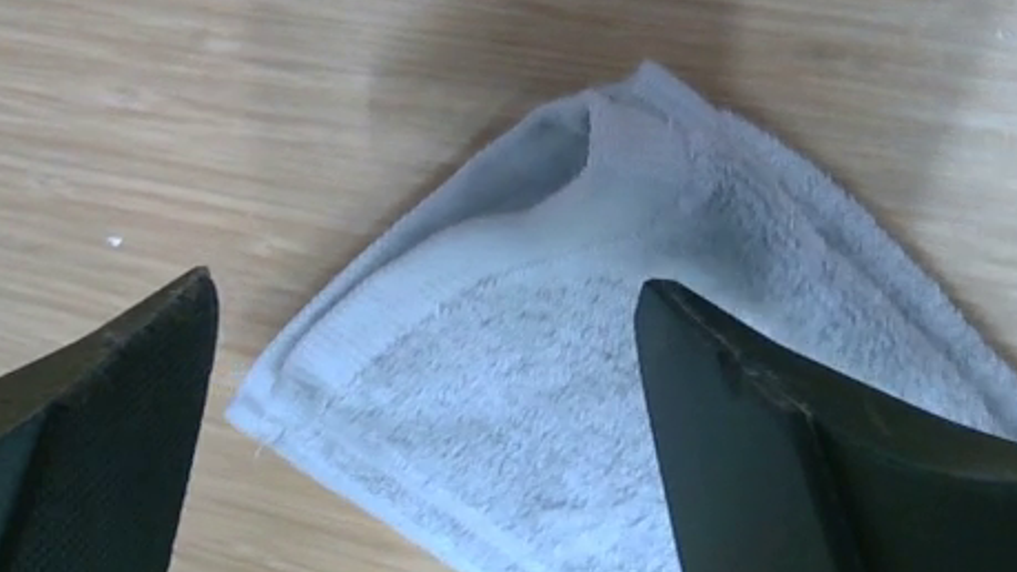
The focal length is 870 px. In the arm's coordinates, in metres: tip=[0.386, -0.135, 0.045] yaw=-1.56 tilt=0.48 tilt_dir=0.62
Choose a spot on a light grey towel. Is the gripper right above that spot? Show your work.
Light grey towel: pixel (455, 384)
Where the gripper would land: (474, 220)
Error right in the picture ≈ -0.003 m
Error up in the picture ≈ -0.040 m
Picture right, in the arm's axes = (cos(yaw), sin(yaw)) = (cos(-1.56), sin(-1.56)) = (0.011, -1.000)
Picture up, in the arm's axes = (-sin(yaw), cos(yaw)) = (1.000, 0.011)
Move = error right · picture right + error up · picture up = -0.003 · (0.011, -1.000) + (-0.040) · (1.000, 0.011) = (-0.040, 0.003) m
Target = tip + move = (0.386, -0.135) + (-0.040, 0.003) = (0.346, -0.132) m
Length of the move = √((-0.040)² + 0.003²) = 0.040 m
Lined up (within 0.02 m)? 0.040 ≥ 0.02, so no
